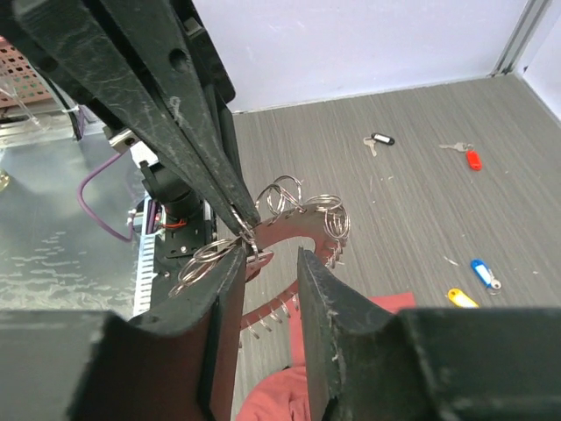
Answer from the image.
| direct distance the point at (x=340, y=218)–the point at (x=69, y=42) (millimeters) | 158 |
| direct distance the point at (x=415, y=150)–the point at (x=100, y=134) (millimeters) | 684 |
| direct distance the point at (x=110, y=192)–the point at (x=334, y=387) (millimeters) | 708 |
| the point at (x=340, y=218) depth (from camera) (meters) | 0.210 |
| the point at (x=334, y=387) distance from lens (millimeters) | 63 |
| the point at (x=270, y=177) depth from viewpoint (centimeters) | 67.0 |
